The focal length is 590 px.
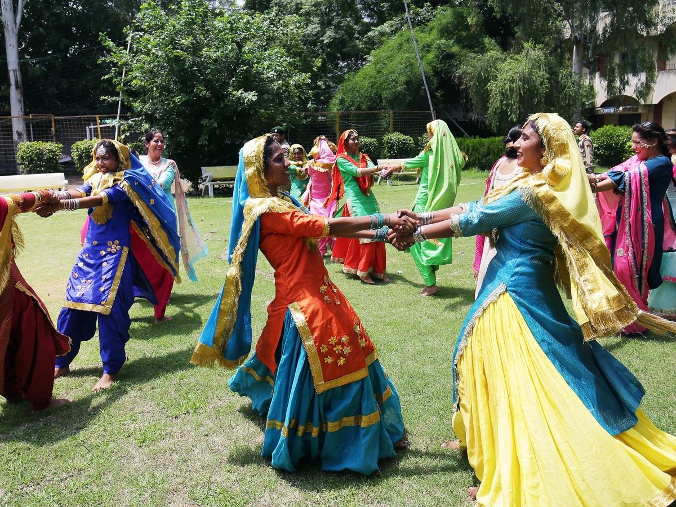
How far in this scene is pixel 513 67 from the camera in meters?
22.5

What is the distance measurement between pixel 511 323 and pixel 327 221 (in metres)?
1.11

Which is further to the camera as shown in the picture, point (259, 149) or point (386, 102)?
point (386, 102)

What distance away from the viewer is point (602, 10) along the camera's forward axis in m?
23.3

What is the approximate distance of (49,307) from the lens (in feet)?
21.9

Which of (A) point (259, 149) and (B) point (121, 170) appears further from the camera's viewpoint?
(B) point (121, 170)

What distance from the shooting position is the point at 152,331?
5.84 m

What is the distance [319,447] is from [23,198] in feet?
8.78

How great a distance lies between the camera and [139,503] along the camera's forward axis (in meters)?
3.07

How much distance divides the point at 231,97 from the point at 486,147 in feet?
32.8

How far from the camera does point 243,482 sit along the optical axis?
3200 millimetres

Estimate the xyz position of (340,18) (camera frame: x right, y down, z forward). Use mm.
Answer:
(138, -12719, 31875)

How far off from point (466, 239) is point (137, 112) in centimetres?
1244

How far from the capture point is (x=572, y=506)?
8.10ft

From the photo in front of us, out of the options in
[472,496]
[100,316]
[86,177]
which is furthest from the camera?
[86,177]

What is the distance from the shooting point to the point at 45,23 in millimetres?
27461

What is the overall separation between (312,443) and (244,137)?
678 inches

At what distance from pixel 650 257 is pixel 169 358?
172 inches

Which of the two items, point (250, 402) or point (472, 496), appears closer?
point (472, 496)

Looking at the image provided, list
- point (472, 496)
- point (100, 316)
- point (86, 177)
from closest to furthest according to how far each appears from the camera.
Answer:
1. point (472, 496)
2. point (100, 316)
3. point (86, 177)

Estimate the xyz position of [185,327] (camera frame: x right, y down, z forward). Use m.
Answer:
(-1.55, 0.74, 5.94)

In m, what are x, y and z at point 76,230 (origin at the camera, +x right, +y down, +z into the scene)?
(-5.25, -0.47, 11.82)

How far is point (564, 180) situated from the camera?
9.32 ft
